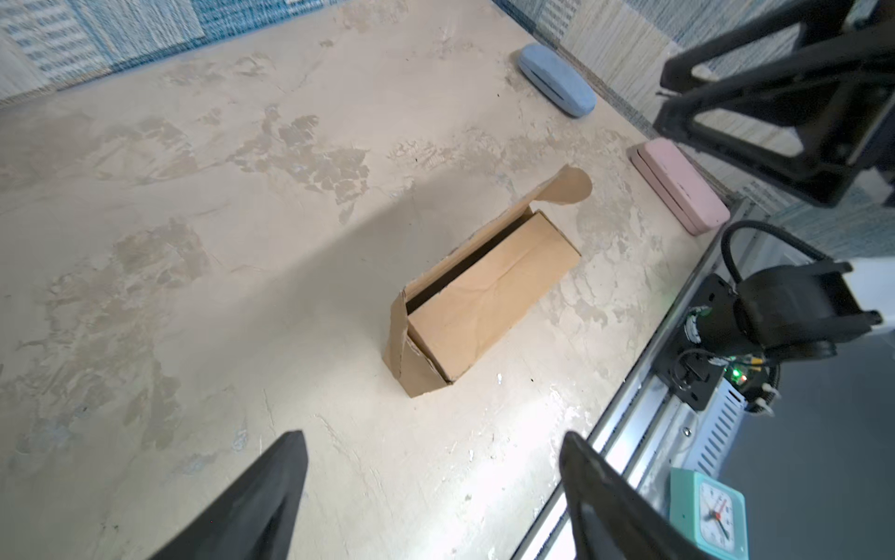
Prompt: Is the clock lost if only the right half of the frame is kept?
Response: no

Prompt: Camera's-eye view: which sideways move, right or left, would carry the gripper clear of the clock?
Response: left

